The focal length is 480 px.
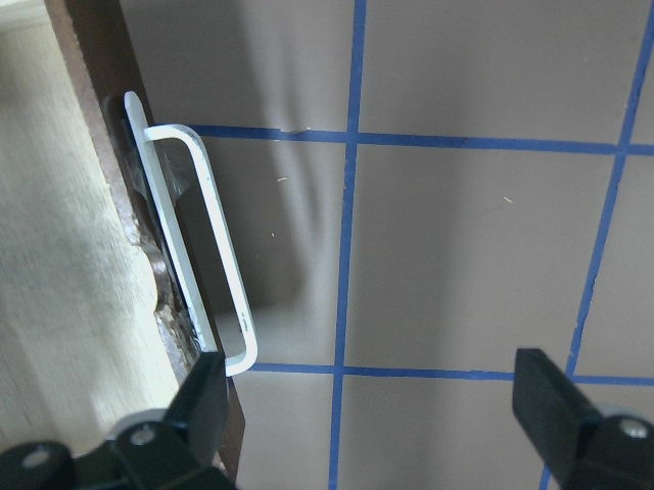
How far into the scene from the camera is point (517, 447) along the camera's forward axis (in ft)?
1.715

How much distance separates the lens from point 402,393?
0.502 meters

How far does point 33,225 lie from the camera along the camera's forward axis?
32.3 centimetres

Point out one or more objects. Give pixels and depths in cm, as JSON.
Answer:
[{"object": "handle", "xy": [226, 245], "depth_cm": 29.8}]

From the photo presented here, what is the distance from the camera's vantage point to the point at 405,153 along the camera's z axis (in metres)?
0.422

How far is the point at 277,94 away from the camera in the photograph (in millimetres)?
408

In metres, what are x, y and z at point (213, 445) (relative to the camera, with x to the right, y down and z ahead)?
(-0.032, 0.054, 0.127)

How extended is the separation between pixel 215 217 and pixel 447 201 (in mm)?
227

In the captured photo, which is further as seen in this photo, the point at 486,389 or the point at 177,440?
the point at 486,389

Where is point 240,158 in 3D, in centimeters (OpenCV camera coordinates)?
(-8.4, -7.6, 42.6)

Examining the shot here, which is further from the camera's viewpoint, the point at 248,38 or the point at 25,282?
the point at 248,38

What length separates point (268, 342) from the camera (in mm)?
485

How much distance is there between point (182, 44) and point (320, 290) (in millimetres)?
249

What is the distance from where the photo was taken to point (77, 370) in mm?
358

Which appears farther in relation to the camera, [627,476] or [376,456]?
[376,456]

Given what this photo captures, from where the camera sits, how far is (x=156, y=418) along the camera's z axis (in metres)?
0.111

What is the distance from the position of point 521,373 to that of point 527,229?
33.2cm

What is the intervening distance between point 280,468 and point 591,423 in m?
0.493
